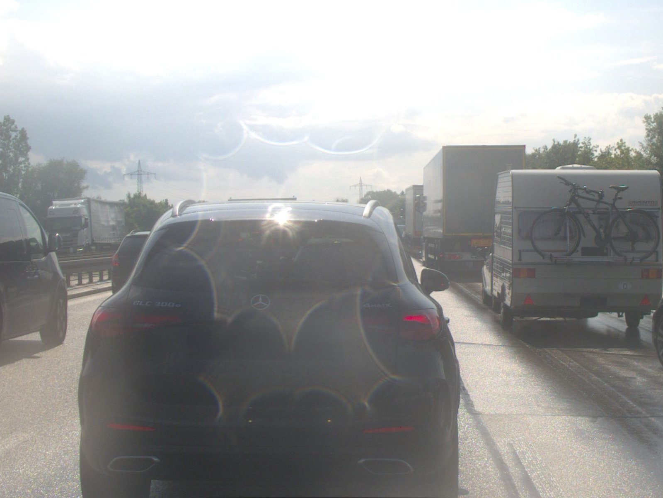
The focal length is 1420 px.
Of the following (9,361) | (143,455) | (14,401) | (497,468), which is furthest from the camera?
(9,361)

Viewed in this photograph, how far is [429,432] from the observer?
247 inches

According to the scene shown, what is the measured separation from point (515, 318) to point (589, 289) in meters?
2.13

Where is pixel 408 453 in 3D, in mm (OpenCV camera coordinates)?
(338, 890, 6233)

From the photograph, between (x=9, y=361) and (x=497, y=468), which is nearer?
(x=497, y=468)

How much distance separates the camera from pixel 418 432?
6.26 m

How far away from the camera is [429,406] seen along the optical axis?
6274mm

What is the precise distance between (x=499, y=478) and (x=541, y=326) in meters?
11.6

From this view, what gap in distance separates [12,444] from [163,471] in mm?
3875

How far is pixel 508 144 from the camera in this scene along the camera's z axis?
142 ft

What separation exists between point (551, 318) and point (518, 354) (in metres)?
2.82

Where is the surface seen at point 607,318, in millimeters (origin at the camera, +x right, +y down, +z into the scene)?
(4003, 1006, 20615)

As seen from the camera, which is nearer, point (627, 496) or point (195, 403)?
point (195, 403)

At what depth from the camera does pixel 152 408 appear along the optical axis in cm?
623

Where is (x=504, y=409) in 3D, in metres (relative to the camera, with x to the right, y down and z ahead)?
(1.44, 1.32, 11.85)

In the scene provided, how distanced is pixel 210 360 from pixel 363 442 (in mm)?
780

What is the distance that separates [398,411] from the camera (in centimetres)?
621

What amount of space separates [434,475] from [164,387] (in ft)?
4.09

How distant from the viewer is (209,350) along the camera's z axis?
6346mm

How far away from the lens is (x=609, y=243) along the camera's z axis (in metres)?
20.0

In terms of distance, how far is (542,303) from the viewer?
20017 millimetres

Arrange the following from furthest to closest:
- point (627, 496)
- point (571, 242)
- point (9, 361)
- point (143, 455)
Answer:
point (571, 242)
point (9, 361)
point (627, 496)
point (143, 455)

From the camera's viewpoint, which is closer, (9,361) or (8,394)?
(8,394)
